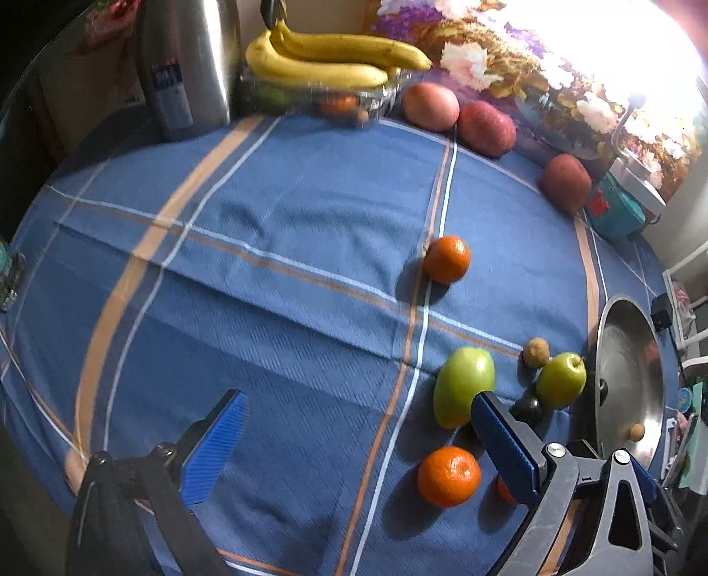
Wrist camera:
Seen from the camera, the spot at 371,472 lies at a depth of 0.148 m.
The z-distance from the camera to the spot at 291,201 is 0.206 m.
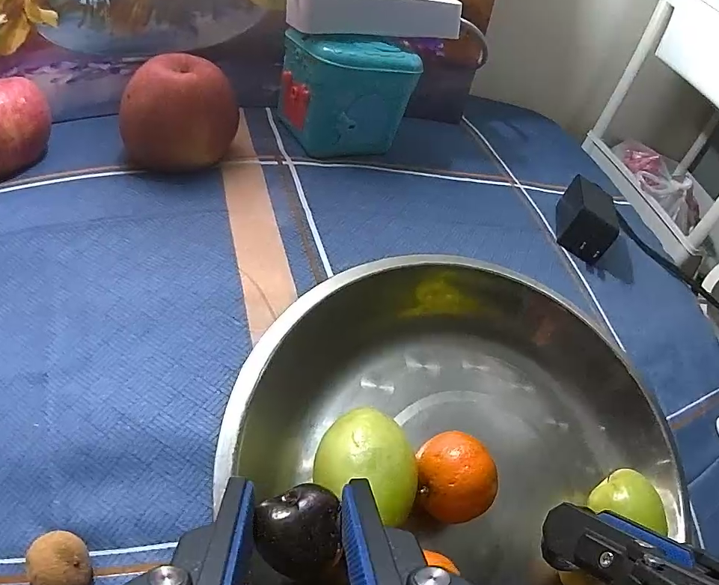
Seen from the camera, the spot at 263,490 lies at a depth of 0.148 m.
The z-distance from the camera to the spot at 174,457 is 0.158 m.
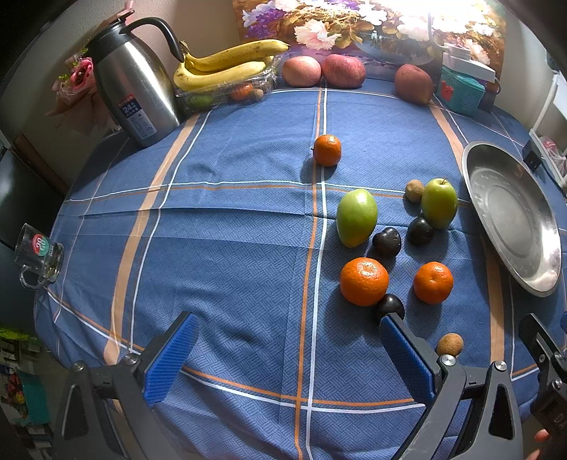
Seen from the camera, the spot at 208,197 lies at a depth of 0.238 m.
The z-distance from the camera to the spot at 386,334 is 0.098 m.
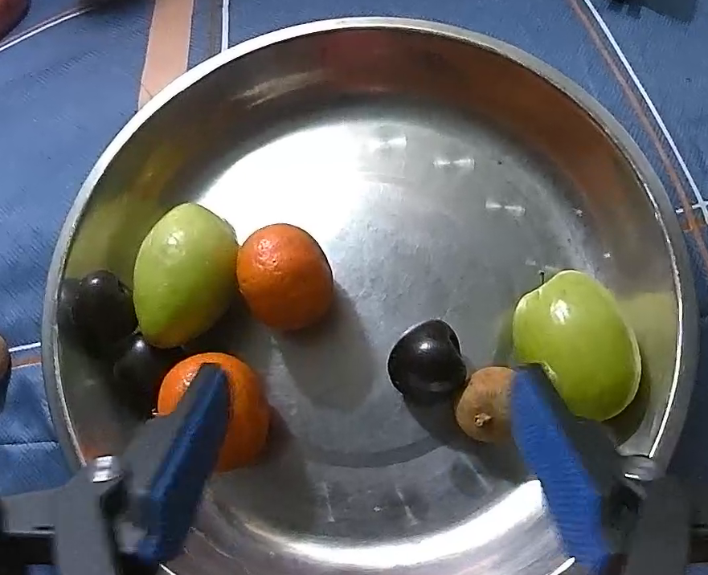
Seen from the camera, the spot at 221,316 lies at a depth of 0.170 m.
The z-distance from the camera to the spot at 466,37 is 0.177 m.
